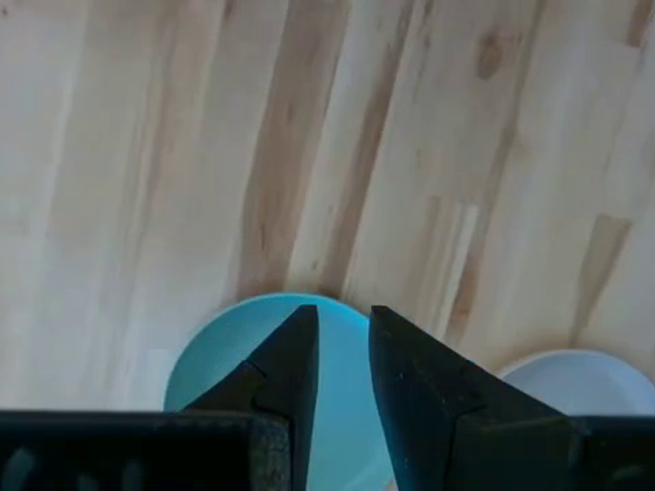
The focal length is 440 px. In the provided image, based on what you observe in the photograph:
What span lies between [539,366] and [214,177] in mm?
297

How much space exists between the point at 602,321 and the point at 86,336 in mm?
406

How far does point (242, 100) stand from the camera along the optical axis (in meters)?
0.317

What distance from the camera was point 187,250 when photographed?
1.061 ft

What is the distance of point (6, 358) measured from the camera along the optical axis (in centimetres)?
31.6

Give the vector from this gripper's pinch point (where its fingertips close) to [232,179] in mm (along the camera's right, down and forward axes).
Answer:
(-75, -69, 212)

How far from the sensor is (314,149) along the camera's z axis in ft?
1.071

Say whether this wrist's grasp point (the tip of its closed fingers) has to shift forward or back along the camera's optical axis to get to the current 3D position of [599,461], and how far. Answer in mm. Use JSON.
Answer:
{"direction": "back", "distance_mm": 72}

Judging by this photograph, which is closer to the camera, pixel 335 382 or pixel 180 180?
pixel 180 180

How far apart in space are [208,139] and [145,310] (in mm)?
135

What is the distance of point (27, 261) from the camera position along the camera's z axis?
1.021 ft

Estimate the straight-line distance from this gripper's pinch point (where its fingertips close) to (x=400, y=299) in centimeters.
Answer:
24.2

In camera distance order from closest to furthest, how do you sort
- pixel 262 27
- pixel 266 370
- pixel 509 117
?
pixel 266 370 < pixel 262 27 < pixel 509 117

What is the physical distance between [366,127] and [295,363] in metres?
0.280

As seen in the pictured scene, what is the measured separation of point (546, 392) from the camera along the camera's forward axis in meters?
0.366

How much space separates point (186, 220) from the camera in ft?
1.054

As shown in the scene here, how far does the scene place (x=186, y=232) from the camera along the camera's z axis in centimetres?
32.2

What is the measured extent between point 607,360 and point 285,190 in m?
0.295

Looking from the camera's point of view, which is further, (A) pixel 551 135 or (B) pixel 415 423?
(A) pixel 551 135

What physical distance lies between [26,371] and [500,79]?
1.371 ft

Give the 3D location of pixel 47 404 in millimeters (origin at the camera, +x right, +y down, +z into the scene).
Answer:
(-213, 121, 323)

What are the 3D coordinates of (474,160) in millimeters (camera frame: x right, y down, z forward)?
(111, -65, 340)

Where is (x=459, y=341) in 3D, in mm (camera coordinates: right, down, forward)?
(104, 76, 354)

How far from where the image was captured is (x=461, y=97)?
334mm

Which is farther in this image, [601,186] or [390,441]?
[601,186]

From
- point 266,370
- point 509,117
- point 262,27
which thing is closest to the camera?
point 266,370

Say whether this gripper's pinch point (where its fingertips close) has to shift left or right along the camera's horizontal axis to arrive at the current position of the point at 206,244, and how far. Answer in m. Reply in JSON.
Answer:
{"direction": "left", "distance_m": 0.095}
